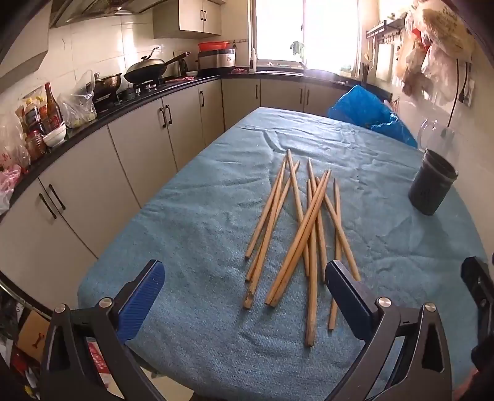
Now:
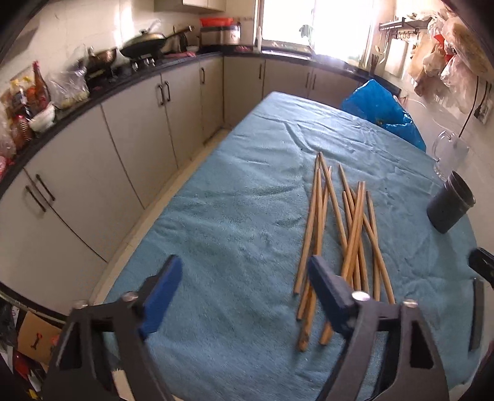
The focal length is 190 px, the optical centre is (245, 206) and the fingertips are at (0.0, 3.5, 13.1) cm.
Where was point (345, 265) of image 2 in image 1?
[296, 236]
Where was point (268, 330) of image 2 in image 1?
[218, 288]
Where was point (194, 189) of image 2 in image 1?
[175, 183]
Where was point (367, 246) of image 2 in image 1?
[329, 223]
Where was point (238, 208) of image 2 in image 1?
[207, 195]
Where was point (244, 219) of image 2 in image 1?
[211, 202]
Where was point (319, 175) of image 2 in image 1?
[283, 167]
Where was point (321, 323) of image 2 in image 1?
[270, 286]
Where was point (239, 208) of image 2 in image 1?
[208, 194]
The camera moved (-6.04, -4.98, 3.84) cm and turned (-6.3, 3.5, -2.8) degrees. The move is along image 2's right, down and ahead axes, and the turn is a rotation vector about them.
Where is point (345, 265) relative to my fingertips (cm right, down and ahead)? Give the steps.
Match in image 1: (296, 236)
Lens distortion: too large to triangulate
Estimated depth: about 17.7 cm
Right of the camera: about 10.8 cm
Down from the camera: about 6.3 cm
From the fingertips = (right, down, depth) - fingertips = (10.8, 6.3, 17.7) - (0.0, 3.5, 13.1) = (10.8, 2.8, 4.6) cm
Is that point where the fingertips would close? no
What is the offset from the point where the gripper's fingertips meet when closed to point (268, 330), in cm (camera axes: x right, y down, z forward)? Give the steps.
Match in image 1: (218, 288)
Lens distortion: too large to triangulate
Estimated depth: about 13.7 cm
Right of the camera: about 2.0 cm
Down from the camera: about 10.7 cm
From the fingertips = (right, down, depth) - fingertips = (2.0, 10.7, 13.7) - (0.0, 3.5, 13.1) = (2.0, 7.2, 0.6) cm
Is that point where the fingertips would close? no
